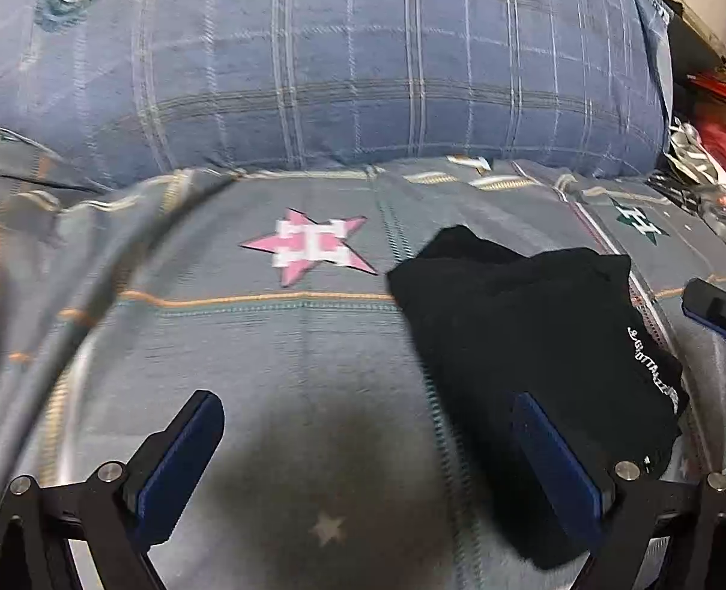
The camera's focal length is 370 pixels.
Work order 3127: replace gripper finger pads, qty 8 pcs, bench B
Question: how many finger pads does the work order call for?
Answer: It calls for 8 pcs.

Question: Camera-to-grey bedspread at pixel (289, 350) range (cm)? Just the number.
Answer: 21.8

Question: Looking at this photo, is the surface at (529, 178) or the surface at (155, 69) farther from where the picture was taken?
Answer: surface at (529, 178)

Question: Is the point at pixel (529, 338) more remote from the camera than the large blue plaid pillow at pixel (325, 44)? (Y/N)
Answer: N.

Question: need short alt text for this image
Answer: Gripper view of a folded black garment on a grey bedspread with star designs.

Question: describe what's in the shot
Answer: A folded black garment with white lettering lies on a grey patterned bedspread in front of a blue plaid pillow, with gripper fingers at the lower corners.

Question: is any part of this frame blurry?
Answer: Yes, the left side and parts of the lower area look soft or blurred.

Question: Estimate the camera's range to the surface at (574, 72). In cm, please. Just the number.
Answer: 43.1

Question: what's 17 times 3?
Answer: 51

